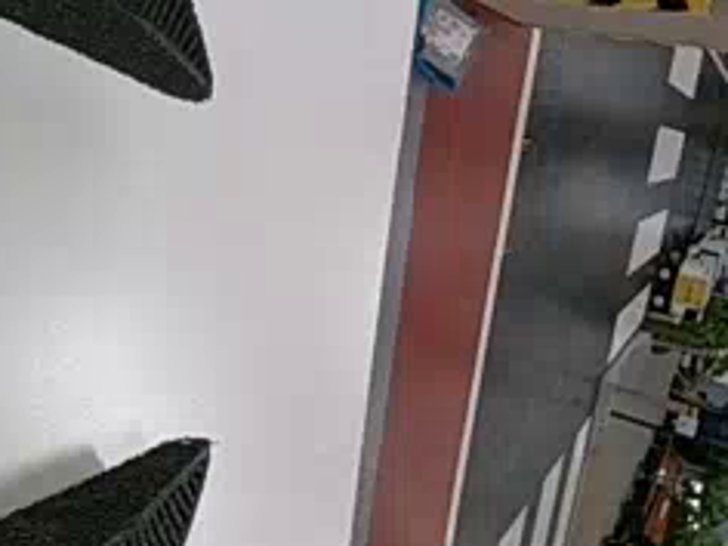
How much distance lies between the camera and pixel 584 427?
242.82 inches

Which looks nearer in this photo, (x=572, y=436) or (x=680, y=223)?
(x=572, y=436)

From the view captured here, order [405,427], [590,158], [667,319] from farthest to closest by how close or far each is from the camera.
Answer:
1. [667,319]
2. [590,158]
3. [405,427]

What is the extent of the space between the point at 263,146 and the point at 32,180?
126 mm

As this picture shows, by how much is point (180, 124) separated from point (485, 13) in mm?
2431

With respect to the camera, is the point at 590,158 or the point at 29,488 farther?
the point at 590,158

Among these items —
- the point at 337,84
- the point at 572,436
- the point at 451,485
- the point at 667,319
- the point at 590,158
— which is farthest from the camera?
the point at 667,319

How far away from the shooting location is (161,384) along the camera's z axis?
0.362 metres

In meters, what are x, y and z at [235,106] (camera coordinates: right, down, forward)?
(-0.063, -0.085, 0.354)

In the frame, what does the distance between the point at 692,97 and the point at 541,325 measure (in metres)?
4.836

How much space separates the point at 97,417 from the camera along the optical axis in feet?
1.096

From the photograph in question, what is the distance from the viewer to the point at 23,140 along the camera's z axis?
272 mm

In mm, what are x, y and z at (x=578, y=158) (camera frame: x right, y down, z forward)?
(1330, -711, 3996)

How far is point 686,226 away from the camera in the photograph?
9.626 m

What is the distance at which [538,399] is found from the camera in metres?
4.520

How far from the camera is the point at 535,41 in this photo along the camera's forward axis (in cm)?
291.0

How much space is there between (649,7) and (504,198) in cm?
145.9

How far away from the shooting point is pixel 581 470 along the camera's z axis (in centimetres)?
646.1

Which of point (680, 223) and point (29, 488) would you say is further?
point (680, 223)

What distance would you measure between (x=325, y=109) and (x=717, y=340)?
29.092 ft

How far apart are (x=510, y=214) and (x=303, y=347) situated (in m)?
2.954

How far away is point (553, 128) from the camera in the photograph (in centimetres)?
349.3

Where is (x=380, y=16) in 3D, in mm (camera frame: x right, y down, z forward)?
(12, -165, 433)
